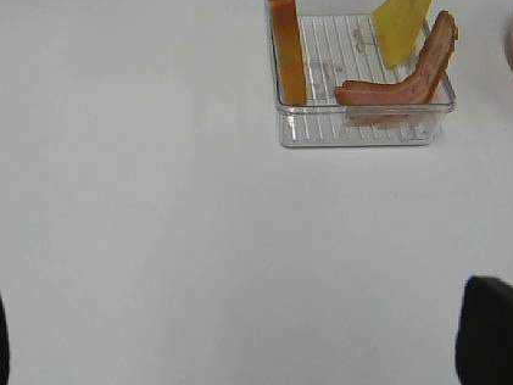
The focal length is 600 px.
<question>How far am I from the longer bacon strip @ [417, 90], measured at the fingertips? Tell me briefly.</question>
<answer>The straight-line distance between the gripper tips and the longer bacon strip @ [417, 90] is 0.412 m.</answer>
